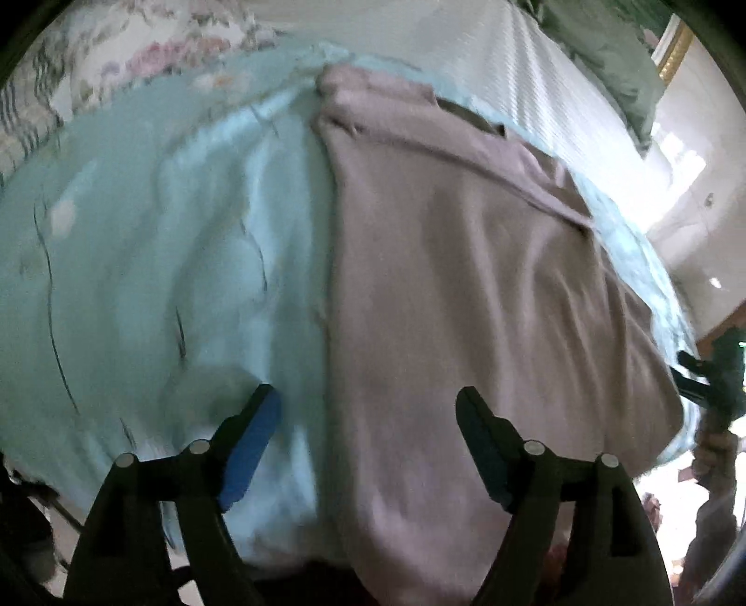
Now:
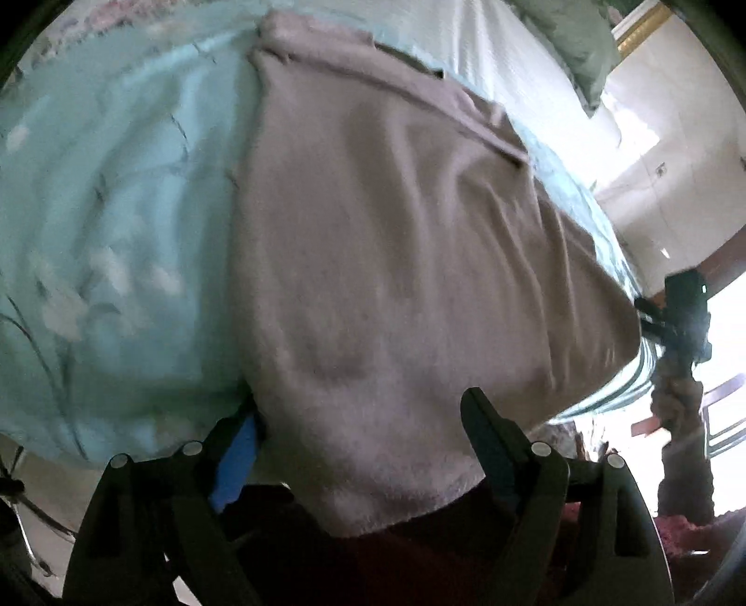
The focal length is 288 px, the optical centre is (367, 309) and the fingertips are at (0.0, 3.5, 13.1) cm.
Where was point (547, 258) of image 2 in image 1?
[611, 354]
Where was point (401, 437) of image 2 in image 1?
[463, 549]
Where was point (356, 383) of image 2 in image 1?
[430, 509]
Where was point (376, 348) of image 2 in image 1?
[450, 473]
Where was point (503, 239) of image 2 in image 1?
[573, 343]
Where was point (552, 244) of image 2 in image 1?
[616, 333]
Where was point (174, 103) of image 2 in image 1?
[242, 202]
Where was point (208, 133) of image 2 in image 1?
[285, 248]
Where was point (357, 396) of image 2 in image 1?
[429, 520]
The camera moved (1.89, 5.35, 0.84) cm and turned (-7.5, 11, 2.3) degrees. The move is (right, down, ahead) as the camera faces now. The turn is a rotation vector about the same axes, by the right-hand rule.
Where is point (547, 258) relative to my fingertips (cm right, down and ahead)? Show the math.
Same point in image 1: (611, 354)
Lens distortion: too large to triangulate
Depth by eye ≈ 24.5 cm
Right of the camera ≈ 18.1 cm
Down from the camera ≈ -5.1 cm
From the fingertips = (right, down, depth) − fingertips = (18.1, -5.1, 24.5) − (0.0, 3.5, 13.1) = (18.1, -8.6, 11.4) cm
Between the fingers? no
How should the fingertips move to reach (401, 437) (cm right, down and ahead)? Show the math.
Same point in image 1: (463, 549)
Lens distortion: too large to triangulate
Depth by eye ≈ 11.3 cm
Right of the camera ≈ 1.5 cm
Down from the camera ≈ 5.4 cm
From the fingertips = (right, down, depth) − fingertips = (1.5, 5.4, 11.3) − (0.0, 3.5, 13.1) = (1.5, 1.9, -1.8) cm
Between the fingers? maybe
